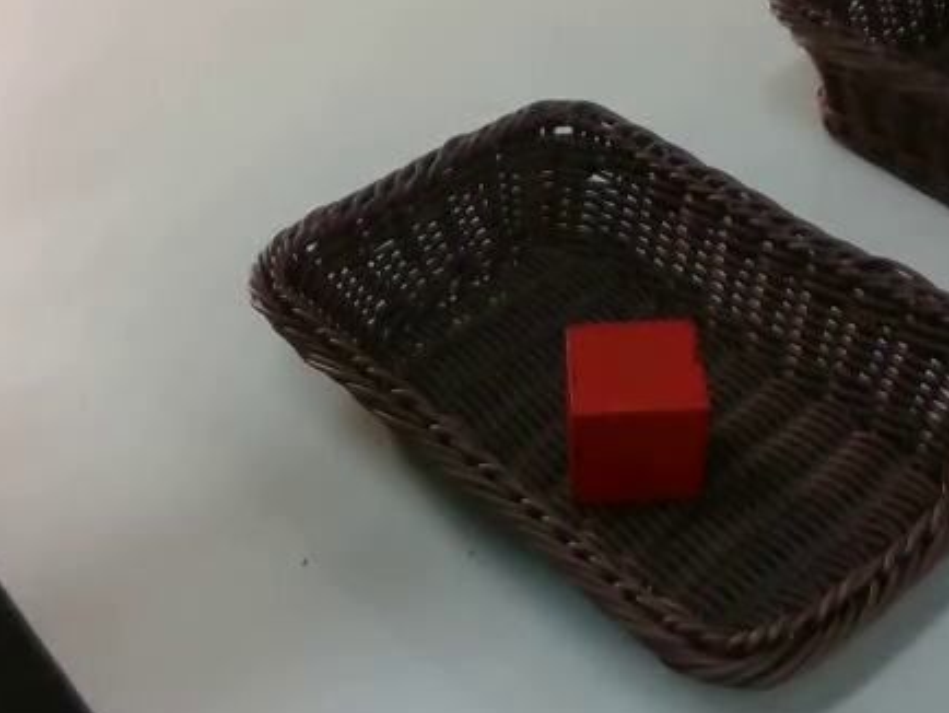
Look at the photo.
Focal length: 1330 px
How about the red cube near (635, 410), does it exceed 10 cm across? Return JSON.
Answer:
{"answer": false}
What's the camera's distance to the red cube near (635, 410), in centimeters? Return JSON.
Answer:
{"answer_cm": 47.5}
